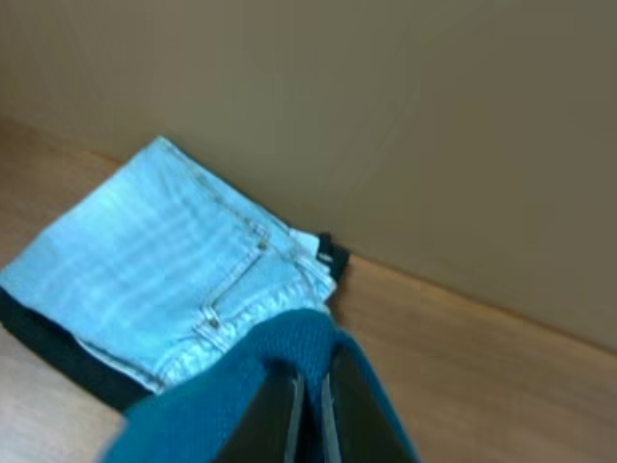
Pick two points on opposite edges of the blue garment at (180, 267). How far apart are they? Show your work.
Physical size ≈ 21.8 cm
Edge pixels: (112, 365), (234, 191)
Size in pixels = √((234 - 112)² + (365 - 191)²) = 213 px
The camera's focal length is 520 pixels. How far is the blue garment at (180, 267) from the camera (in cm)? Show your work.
Distance = focal length × physical size / size in pixels = 520 × 21.8 / 213 = 53.2 cm
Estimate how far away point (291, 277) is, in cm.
51.8
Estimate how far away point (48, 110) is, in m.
0.652
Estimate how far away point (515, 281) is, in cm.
59.6
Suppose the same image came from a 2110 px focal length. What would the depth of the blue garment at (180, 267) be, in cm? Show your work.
Distance = focal length × physical size / size in pixels = 2110 × 21.8 / 213 = 216.0 cm
